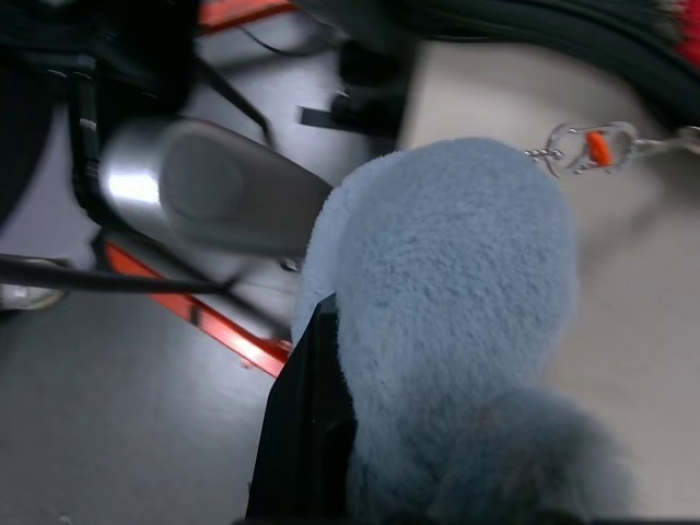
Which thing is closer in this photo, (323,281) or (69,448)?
(323,281)

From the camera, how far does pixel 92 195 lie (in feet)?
0.939

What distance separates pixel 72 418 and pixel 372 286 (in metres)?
1.100

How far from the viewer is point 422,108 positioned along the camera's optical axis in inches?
7.15

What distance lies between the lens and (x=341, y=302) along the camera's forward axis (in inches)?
2.82

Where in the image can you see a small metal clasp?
(584, 141)

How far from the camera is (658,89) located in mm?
161

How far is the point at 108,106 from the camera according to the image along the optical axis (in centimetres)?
27.0

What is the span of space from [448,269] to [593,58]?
6.11 inches

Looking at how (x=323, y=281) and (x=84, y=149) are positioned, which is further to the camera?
(x=84, y=149)

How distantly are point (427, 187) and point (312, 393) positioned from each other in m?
0.037

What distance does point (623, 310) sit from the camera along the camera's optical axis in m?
0.164

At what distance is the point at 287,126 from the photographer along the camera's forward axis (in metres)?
0.931

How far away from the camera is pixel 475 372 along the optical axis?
62 mm

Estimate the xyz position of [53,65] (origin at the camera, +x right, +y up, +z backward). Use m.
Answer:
(-0.170, 0.115, -0.248)

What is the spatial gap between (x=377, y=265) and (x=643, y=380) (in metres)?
0.153

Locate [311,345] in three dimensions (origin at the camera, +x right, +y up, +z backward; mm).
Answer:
(-6, -14, -72)

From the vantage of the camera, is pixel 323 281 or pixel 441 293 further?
pixel 323 281
